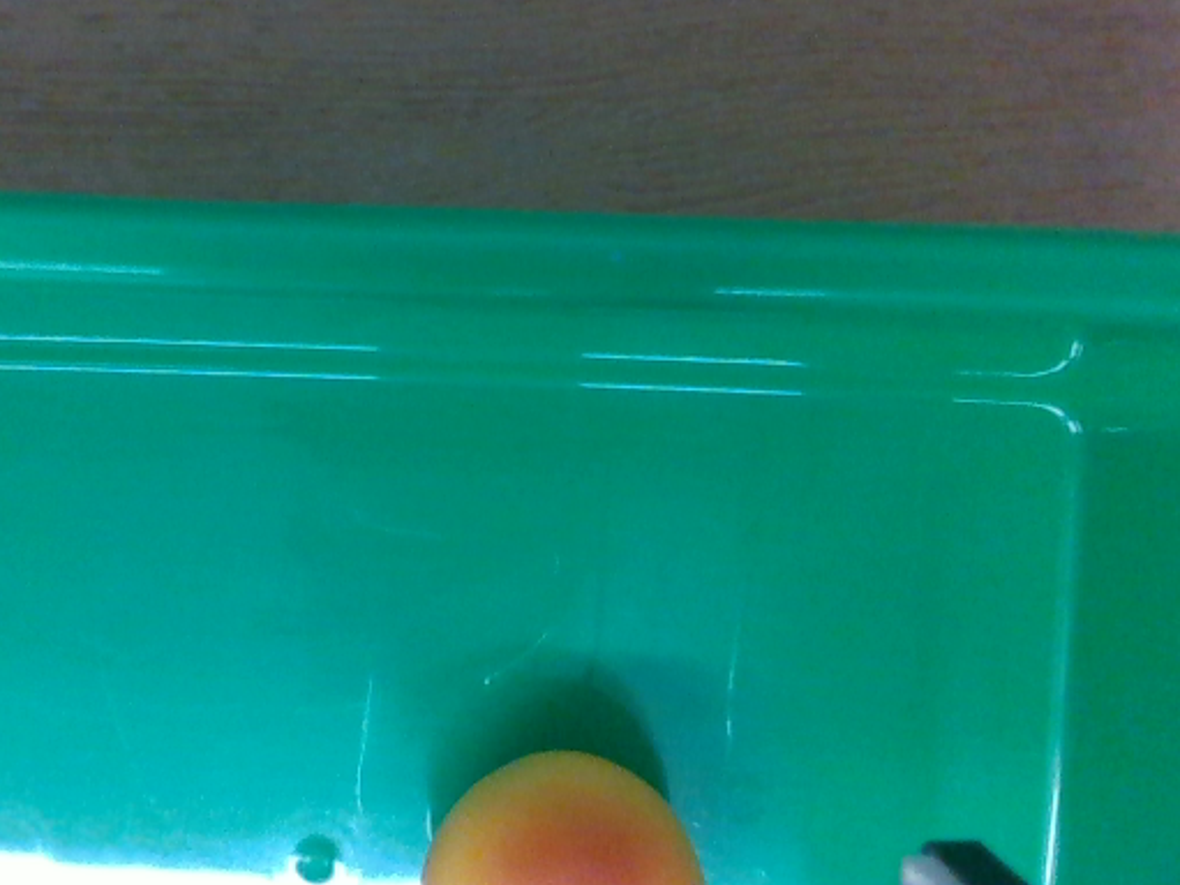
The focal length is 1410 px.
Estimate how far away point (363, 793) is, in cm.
33.5
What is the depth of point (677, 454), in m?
0.328
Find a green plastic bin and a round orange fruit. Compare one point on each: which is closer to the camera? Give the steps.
Green plastic bin: pixel (155, 541), depth ≈ 33.1 cm
Round orange fruit: pixel (562, 830), depth ≈ 29.2 cm
Comparison: 29.2 < 33.1
Closer: round orange fruit
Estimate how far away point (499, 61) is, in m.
0.325
